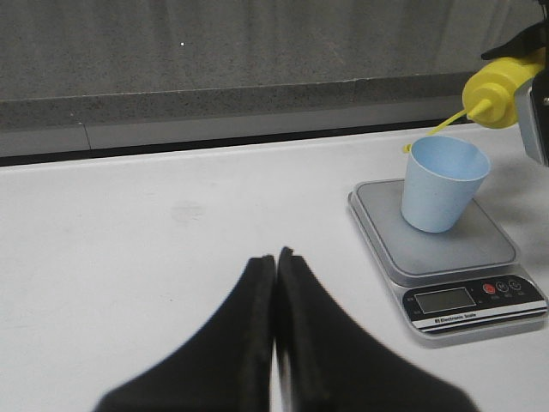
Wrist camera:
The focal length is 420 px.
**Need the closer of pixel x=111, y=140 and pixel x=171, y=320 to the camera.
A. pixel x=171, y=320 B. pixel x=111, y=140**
A

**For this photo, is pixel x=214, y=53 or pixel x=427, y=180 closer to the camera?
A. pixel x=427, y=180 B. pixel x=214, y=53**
A

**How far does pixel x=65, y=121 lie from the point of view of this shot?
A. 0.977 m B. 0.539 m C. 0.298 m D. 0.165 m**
B

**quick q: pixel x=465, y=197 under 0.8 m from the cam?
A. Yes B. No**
A

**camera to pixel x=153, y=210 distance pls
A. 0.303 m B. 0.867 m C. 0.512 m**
C

